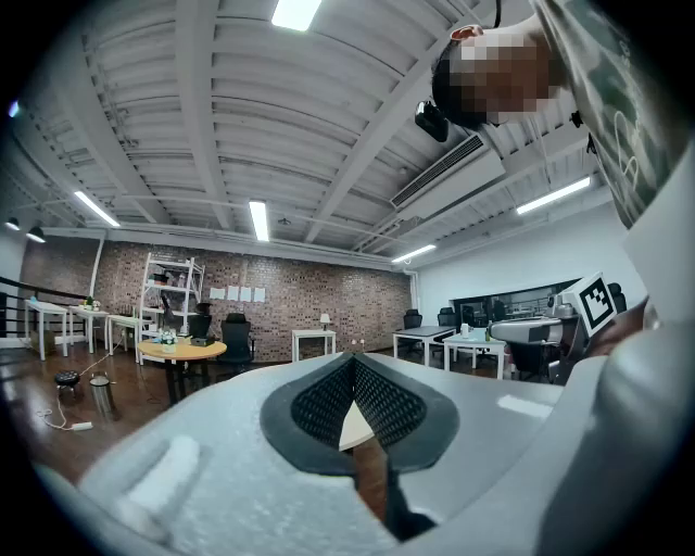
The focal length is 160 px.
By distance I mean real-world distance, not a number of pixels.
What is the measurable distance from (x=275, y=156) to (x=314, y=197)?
3.050 feet

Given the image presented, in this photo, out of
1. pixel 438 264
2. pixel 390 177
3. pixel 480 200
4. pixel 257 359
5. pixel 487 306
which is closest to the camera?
pixel 390 177

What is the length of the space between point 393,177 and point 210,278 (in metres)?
3.847

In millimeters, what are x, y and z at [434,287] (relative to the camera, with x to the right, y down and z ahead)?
(2473, 418, 4484)

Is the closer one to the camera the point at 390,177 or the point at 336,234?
the point at 390,177

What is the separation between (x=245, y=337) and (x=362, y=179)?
313.1 centimetres

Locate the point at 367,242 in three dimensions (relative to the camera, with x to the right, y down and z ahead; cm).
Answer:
(42.1, -75.2, 399.0)

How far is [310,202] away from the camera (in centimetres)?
264.3

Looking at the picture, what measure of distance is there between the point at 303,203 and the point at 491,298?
4.513m

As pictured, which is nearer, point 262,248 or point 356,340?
point 262,248

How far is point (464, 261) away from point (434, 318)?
1.820 m

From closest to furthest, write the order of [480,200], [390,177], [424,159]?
[424,159]
[390,177]
[480,200]

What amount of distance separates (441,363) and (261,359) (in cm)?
369.6

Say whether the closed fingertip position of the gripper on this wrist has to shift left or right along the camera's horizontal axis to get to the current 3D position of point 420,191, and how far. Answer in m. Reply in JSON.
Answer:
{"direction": "right", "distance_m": 0.927}

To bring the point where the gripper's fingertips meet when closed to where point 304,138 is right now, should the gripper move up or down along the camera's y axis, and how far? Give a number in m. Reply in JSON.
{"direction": "up", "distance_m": 1.522}

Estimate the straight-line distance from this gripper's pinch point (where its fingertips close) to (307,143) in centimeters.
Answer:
212.8

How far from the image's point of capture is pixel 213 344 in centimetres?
147.9

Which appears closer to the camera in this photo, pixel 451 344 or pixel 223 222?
pixel 451 344

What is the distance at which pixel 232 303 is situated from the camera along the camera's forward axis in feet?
9.508

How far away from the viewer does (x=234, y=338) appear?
2.296 meters

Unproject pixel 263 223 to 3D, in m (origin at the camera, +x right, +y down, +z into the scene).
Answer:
(-1.224, -0.702, 2.090)

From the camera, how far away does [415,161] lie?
5.785ft

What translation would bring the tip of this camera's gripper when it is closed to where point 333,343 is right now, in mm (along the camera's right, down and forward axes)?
(-342, 1372, 3021)

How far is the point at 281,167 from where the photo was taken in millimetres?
1843

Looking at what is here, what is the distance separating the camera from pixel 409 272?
187.69 inches

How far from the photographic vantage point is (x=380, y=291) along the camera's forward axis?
4.641 metres

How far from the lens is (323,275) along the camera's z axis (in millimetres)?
3960
